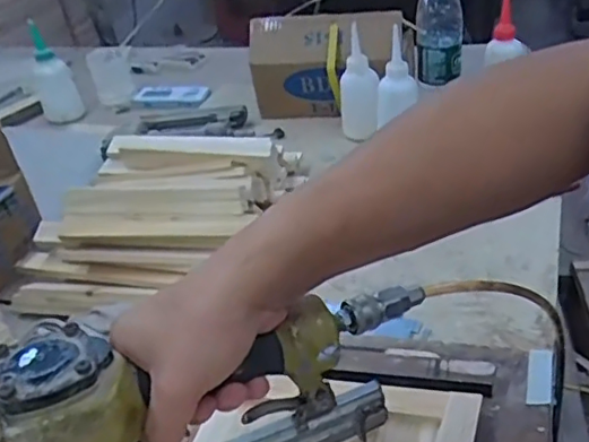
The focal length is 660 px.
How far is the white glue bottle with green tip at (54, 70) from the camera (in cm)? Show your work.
Opposite edges: (29, 19), (68, 124)
Real span ≈ 18.1 cm
Span in the image = √((68 - 29)² + (124 - 19)²) = 112 px
Distance = focal length × real span / span in the image = 660 × 18.1 / 112 = 106.7 cm
